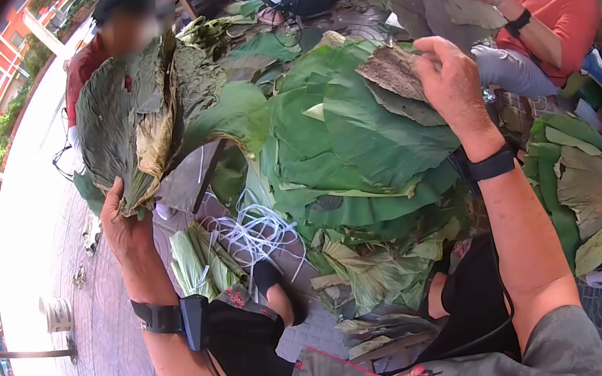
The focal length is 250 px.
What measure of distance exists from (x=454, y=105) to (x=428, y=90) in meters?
0.039

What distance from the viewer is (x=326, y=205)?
18.94 inches

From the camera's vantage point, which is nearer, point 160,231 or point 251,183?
point 251,183

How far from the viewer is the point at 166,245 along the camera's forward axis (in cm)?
94.8

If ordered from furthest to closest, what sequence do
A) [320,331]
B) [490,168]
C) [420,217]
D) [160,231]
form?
[160,231]
[320,331]
[420,217]
[490,168]

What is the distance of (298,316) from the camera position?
2.490 feet

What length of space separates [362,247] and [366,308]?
19.9 cm

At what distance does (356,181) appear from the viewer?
44.8cm

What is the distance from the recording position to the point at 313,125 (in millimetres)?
486

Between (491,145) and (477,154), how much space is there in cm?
2.0

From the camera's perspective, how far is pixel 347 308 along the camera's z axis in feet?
2.320

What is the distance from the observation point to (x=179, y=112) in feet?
0.895

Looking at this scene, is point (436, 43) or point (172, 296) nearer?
point (436, 43)

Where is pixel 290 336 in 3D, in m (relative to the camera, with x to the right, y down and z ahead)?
(-0.049, 0.498, 0.741)

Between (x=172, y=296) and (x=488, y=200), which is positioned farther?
(x=172, y=296)

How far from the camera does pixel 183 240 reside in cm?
78.7

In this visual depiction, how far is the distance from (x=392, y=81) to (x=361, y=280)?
0.565 meters

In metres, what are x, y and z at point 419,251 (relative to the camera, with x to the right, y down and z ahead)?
(0.354, 0.187, 0.676)

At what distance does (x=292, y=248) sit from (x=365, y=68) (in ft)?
1.925

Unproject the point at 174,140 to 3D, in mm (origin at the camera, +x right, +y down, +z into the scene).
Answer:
(-153, -59, 272)

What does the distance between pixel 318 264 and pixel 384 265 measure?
21.3 cm

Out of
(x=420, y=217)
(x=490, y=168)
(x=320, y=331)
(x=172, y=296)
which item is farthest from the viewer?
(x=320, y=331)

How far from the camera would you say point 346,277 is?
28.61 inches
